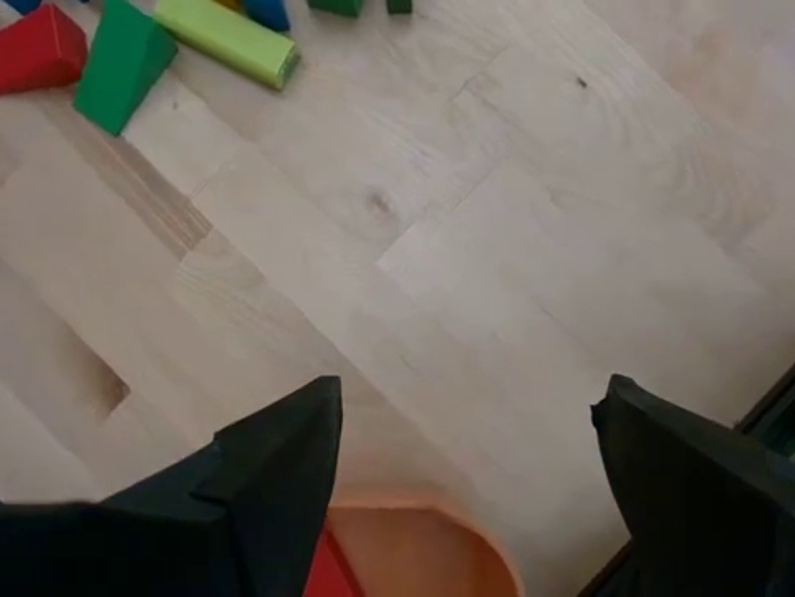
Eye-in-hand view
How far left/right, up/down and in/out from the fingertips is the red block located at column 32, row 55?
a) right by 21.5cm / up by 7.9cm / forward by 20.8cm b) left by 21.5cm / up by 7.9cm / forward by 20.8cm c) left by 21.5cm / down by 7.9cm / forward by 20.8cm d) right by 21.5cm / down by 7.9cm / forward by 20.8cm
b
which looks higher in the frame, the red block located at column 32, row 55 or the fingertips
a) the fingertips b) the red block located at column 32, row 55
b
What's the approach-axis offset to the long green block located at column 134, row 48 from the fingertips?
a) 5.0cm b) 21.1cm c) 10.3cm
b
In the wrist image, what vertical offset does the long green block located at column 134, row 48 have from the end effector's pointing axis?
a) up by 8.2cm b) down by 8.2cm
a
